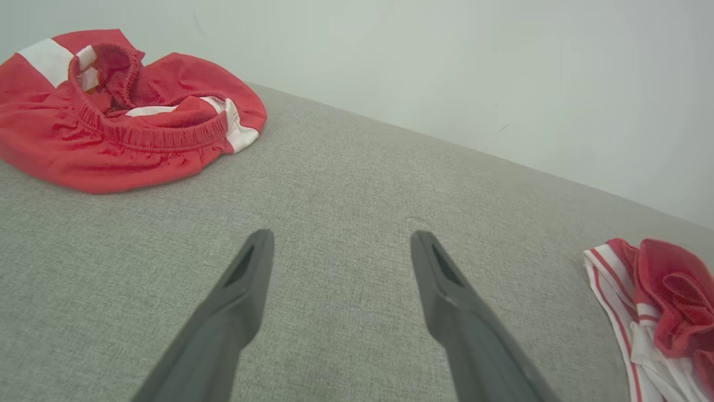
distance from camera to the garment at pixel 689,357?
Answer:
21.1 cm.
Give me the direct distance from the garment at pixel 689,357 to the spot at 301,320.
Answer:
Straight line: 24.5 cm.
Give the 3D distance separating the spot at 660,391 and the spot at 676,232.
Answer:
roughly 31.0 cm
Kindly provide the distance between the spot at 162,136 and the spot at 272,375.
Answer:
About 18.2 cm.
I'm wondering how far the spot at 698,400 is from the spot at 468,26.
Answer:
They're about 56.0 cm apart.
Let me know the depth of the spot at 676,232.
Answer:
Looks like 42.9 cm.
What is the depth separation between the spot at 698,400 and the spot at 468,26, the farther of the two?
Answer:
Depth difference is 38.7 cm.
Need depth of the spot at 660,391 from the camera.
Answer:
It's roughly 20.7 cm from the lens.
